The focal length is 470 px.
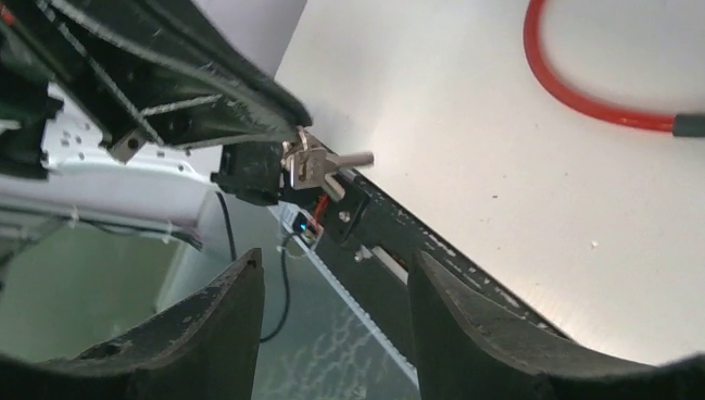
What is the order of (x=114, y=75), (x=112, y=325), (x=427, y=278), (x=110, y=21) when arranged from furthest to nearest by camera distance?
1. (x=112, y=325)
2. (x=114, y=75)
3. (x=110, y=21)
4. (x=427, y=278)

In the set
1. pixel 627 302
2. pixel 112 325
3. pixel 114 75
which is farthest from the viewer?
pixel 112 325

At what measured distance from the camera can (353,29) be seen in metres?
0.651

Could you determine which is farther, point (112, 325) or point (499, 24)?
point (112, 325)

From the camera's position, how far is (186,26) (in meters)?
0.189

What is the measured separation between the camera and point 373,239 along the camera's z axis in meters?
0.543

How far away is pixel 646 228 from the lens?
0.342 m

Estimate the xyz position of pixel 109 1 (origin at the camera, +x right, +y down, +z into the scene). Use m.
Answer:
(-0.095, -0.077, 0.179)

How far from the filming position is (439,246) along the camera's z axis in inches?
18.60

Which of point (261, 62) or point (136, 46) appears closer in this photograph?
point (136, 46)

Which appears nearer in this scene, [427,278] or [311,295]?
[427,278]

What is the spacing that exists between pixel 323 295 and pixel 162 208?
0.430 metres

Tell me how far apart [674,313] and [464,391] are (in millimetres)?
312

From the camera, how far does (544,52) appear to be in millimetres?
428

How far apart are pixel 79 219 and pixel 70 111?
13.05 inches

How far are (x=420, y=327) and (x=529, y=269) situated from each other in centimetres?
30.9

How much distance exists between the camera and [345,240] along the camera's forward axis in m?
0.573

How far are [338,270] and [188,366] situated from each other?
1.665 feet

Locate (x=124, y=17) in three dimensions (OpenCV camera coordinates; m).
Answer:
(-0.089, -0.071, 0.181)

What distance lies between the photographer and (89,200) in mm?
783

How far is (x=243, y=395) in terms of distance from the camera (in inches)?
4.49

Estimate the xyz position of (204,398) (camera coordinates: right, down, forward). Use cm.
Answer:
(-2.5, 3.4, 7.9)

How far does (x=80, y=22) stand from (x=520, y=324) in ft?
0.648
